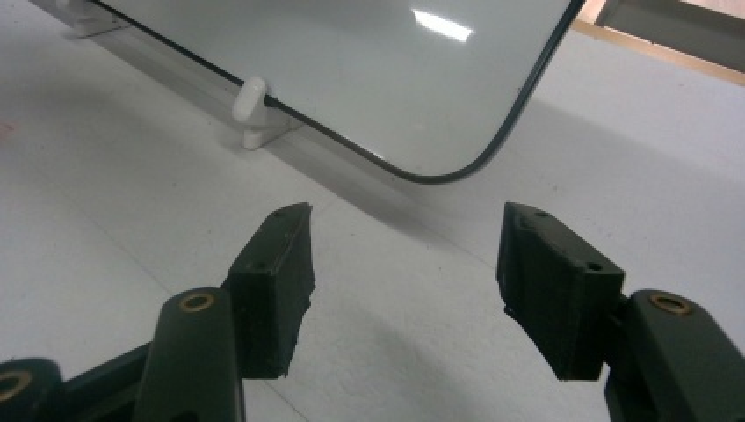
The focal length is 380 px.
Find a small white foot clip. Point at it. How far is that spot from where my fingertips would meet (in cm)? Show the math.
Where the fingertips would meet: at (402, 233), depth ≈ 11.2 cm
Small white foot clip: at (264, 120), depth ≈ 18.9 cm
Ahead = object depth - fingertip depth = 18.9 - 11.2 = 7.7 cm
Right of the fingertips ≈ -6.2 cm
Down from the fingertips ≈ -5.1 cm
Distance = sqrt(ahead^2 + right^2 + down^2) = sqrt(7.7^2 + (-6.2)^2 + (-5.1)^2) = 11.1 cm
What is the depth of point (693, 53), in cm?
134.6
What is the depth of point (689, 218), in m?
0.198
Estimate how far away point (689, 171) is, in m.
0.225
